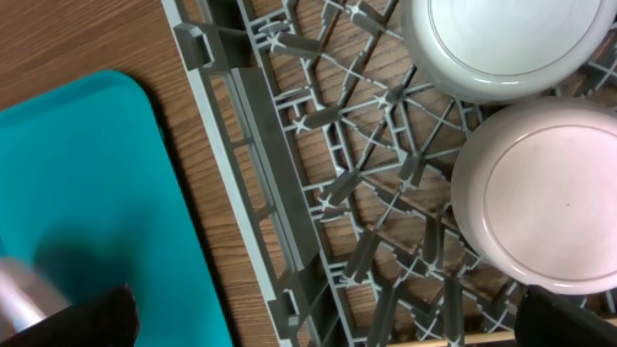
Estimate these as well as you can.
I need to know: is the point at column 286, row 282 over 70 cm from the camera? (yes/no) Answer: no
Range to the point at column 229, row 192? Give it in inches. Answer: 10.3 in
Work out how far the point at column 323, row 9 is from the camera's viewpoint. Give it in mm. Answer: 307 mm
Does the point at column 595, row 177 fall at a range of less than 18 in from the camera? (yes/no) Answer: yes
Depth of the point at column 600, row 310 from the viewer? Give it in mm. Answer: 284 mm
